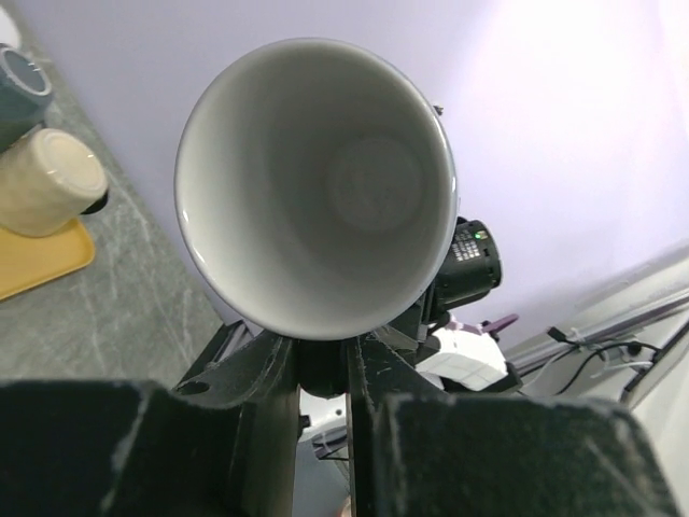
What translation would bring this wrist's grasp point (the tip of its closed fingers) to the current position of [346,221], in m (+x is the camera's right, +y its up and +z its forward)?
(0.007, 0.032, 0.007)

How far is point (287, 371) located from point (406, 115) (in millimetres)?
69

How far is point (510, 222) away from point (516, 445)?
76.3 cm

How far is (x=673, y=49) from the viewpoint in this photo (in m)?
0.644

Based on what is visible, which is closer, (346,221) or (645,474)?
(645,474)

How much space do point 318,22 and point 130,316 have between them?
508mm

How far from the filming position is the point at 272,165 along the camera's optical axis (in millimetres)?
127

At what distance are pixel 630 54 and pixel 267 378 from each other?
80.6 cm

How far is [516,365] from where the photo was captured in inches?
29.80

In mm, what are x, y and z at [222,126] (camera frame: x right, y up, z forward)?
(-31, 34, 107)

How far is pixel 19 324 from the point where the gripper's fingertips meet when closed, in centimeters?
39.2

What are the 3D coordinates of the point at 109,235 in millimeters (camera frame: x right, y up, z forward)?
(-319, 35, 570)

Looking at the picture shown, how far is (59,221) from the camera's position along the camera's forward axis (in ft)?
1.460

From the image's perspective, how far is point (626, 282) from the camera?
2.521 feet

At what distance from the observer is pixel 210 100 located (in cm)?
10.1

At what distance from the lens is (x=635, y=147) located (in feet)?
2.269

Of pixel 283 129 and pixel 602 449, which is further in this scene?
pixel 283 129

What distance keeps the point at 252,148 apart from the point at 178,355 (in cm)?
53.9

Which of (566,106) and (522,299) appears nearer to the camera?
(566,106)

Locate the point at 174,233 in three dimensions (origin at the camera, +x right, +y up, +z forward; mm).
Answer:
(-299, 50, 748)

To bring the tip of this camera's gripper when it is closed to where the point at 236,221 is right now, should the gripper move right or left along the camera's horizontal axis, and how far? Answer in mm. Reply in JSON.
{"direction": "left", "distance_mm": 24}

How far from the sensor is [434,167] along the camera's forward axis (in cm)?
10.2

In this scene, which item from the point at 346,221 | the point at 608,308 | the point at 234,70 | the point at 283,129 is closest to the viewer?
the point at 234,70

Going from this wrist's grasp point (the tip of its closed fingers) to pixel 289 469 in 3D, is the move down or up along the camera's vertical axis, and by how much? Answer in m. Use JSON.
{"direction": "down", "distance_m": 0.030}

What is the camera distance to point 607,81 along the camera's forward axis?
0.660 m

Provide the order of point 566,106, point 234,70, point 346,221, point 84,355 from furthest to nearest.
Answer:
point 566,106, point 84,355, point 346,221, point 234,70

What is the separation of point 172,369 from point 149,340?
0.171 ft
